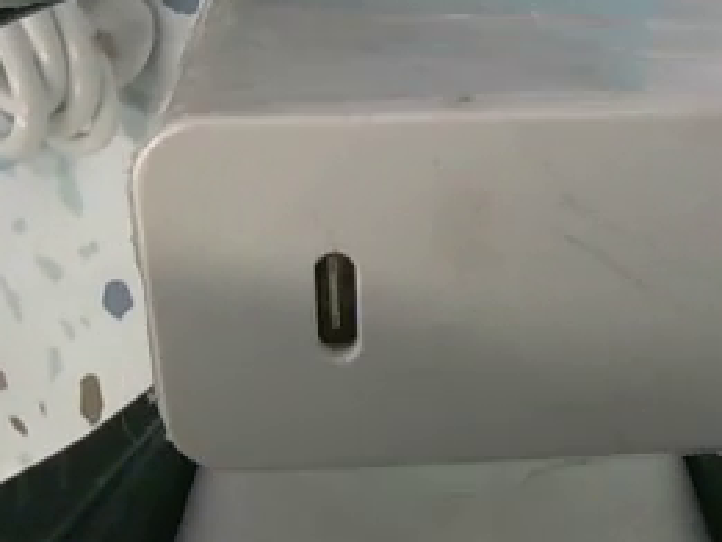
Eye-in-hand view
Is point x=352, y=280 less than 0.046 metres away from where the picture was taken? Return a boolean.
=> False
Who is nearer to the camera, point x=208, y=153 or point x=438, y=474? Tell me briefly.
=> Point x=208, y=153, it seems.
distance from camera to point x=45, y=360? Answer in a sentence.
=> It's 0.387 metres away.
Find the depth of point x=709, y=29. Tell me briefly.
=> Close to 0.089 metres.
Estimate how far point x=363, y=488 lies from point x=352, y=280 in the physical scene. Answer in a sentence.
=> They're about 0.028 metres apart.
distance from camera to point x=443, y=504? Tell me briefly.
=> 0.099 metres, roughly.
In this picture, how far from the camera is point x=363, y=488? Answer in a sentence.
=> It's roughly 0.101 metres from the lens.
